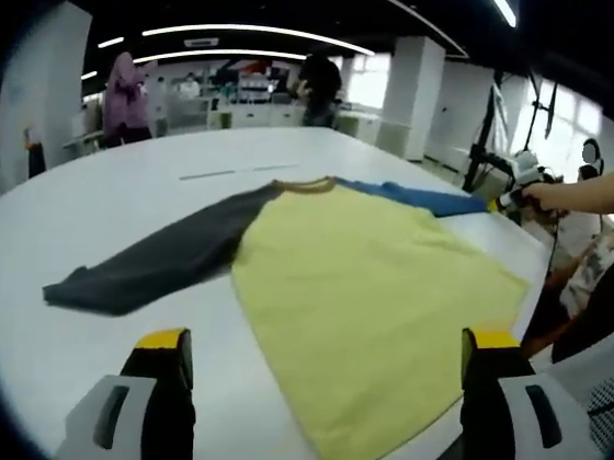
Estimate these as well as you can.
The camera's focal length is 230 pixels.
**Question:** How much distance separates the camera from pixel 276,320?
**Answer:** 19.7 cm.

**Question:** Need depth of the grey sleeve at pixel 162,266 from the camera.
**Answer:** 22.6 cm.

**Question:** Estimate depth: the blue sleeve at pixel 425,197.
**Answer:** 48.5 cm.

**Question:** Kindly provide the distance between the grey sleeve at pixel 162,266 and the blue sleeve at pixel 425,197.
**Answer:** 52.2 cm.

